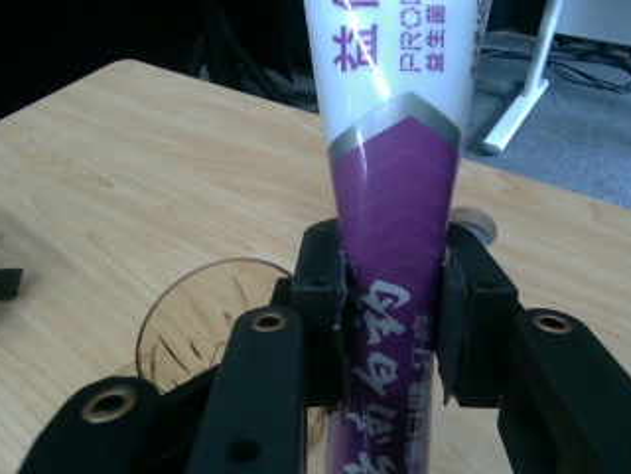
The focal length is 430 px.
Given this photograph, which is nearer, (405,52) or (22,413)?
(405,52)

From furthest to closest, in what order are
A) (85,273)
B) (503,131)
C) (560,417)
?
(503,131)
(85,273)
(560,417)

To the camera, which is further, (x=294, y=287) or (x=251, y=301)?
(x=251, y=301)

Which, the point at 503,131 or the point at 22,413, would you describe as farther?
the point at 503,131

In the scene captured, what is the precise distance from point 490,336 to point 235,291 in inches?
6.70

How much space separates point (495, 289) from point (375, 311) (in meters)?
0.024

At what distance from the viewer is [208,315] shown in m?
0.231

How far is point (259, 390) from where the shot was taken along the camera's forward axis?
58 millimetres

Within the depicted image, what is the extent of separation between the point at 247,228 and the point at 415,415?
29.9cm

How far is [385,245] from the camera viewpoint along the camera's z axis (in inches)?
3.24

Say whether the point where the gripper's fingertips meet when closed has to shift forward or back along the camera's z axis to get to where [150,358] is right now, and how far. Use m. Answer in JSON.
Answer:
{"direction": "forward", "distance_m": 0.081}

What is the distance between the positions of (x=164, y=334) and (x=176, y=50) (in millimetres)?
1503

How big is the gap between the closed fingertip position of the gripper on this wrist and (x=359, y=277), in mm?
26

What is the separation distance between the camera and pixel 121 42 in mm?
1304

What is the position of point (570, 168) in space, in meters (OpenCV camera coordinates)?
(0.781, -0.208, 1.257)

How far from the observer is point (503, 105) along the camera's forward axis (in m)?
1.526

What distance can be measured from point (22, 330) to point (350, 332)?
32.9cm

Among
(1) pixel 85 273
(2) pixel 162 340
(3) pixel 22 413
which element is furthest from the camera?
(1) pixel 85 273

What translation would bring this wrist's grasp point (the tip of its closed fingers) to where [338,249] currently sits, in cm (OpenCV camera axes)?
(-1.1, -0.4, -2.2)

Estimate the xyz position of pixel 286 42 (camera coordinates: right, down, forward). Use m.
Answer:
(-0.111, -0.773, 1.710)

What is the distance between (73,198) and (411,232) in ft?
1.416

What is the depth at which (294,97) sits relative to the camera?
5.514 ft

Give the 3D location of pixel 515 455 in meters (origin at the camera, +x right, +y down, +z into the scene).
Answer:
(0.033, 0.036, 0.069)

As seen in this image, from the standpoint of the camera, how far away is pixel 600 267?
1.005 feet

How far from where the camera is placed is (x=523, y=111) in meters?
1.429

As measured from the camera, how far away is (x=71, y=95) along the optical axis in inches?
22.75

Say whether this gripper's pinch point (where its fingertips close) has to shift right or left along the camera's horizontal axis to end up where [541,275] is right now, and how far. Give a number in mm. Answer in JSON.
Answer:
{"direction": "right", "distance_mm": 152}
